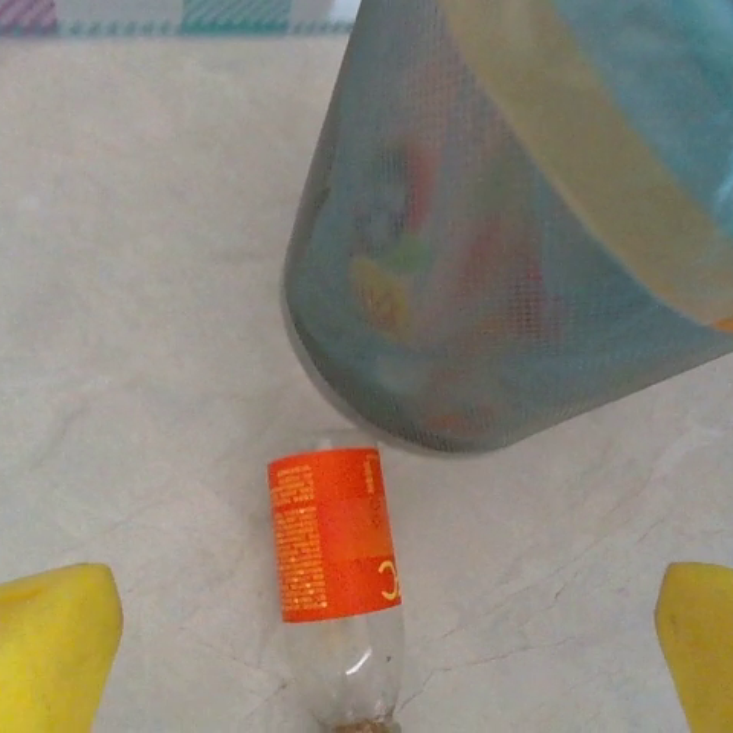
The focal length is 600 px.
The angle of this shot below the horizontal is 59°.
